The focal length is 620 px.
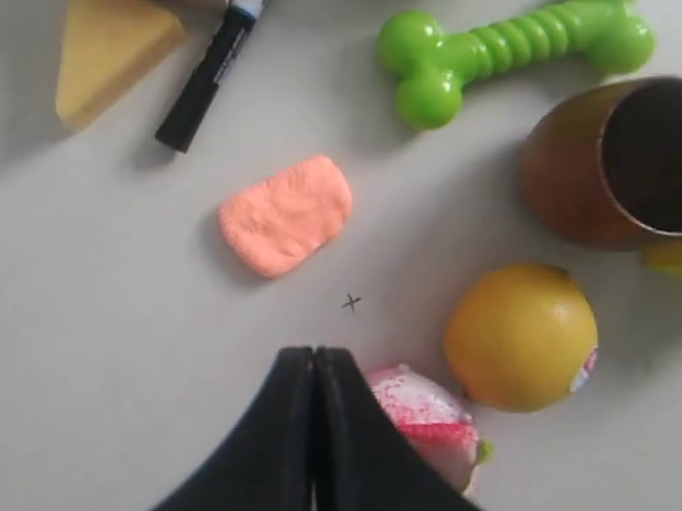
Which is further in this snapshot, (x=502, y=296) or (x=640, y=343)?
(x=640, y=343)

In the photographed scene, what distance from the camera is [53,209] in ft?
0.968

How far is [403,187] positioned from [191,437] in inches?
6.38

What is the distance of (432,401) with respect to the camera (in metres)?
0.284

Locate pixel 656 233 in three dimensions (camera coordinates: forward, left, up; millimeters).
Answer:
(262, -128, 9)

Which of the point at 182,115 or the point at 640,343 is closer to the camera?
the point at 182,115

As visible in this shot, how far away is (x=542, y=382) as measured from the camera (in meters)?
0.271

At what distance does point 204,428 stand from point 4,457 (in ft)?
0.303

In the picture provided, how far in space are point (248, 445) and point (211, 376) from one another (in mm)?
232

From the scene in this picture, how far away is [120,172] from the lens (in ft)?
0.985

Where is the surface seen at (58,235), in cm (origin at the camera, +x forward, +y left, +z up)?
(29.5, 13.6, 0.9)

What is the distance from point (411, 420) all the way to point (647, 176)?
163mm

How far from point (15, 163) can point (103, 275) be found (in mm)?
67

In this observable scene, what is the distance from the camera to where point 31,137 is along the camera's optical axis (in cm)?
29.4

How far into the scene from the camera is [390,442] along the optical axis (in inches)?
3.33

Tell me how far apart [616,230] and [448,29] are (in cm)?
13.7

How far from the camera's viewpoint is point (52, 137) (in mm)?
295

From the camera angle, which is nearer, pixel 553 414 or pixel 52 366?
pixel 52 366

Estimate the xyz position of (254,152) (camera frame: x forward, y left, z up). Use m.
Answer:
(0.310, 0.043, 0.052)

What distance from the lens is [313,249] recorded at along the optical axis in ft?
0.985

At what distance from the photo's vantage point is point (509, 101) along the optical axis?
33.1cm
